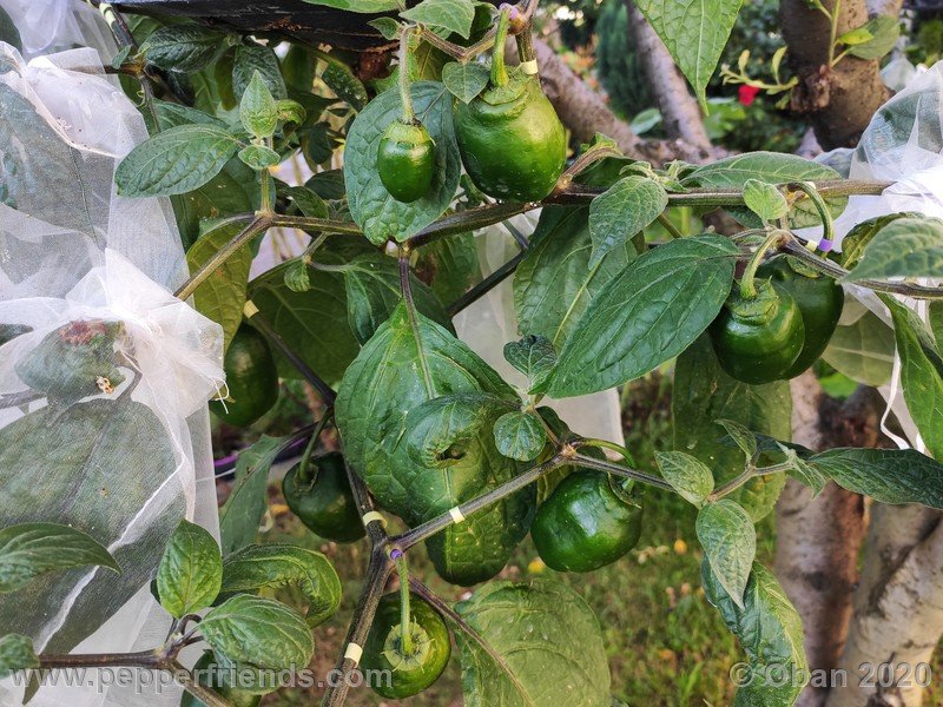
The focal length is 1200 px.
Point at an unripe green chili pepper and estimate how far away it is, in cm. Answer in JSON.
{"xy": [510, 132], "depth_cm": 46.4}
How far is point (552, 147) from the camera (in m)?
0.48
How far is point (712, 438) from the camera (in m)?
0.58
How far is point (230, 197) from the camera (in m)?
0.60
